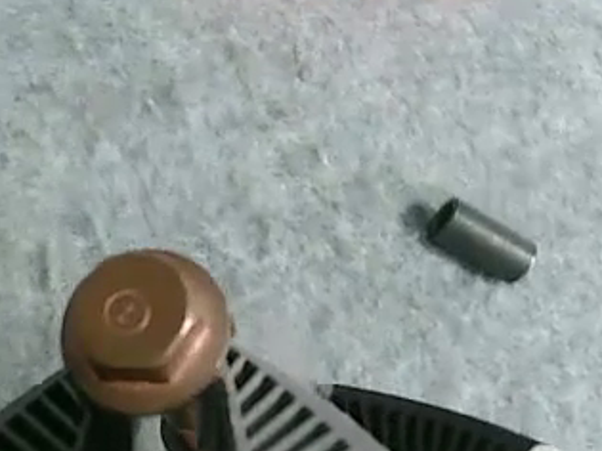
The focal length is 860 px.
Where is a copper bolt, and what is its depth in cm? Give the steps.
Position in the image: (142, 327)
Opposite edges: (76, 383), (212, 281)
Size in pixels = √((212 - 76)² + (383 - 281)²) = 170 px
True size ≈ 2.2 cm
Distance = focal length · true size / size in pixels = 860 · 2.2 / 170 = 11.1 cm
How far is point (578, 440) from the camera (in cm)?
23.4
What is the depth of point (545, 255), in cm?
24.8
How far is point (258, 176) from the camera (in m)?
0.230
